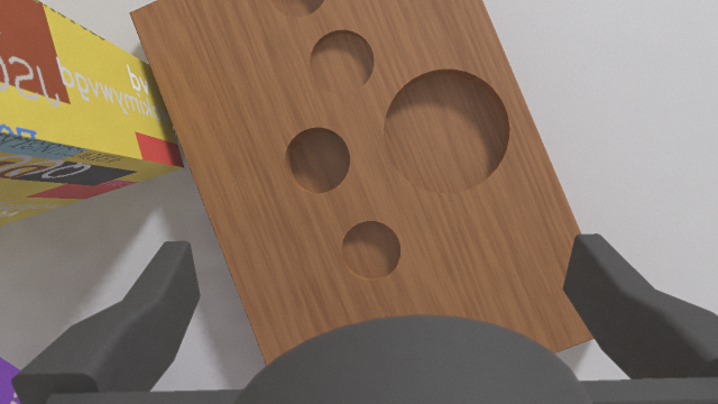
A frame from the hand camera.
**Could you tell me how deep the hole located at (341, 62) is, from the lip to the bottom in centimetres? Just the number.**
0.4

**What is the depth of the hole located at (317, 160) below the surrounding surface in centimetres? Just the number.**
1.1

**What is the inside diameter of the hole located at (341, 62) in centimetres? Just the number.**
2.5

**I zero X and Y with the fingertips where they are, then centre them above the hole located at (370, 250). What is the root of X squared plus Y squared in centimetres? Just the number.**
0.6

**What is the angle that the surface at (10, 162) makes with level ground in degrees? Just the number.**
90

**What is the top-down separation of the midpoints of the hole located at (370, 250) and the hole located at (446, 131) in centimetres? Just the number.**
5.3

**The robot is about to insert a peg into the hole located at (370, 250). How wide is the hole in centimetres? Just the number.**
2.3

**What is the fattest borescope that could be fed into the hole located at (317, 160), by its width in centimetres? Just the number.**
2.5

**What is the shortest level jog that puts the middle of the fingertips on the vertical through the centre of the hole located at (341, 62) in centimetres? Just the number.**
7.5

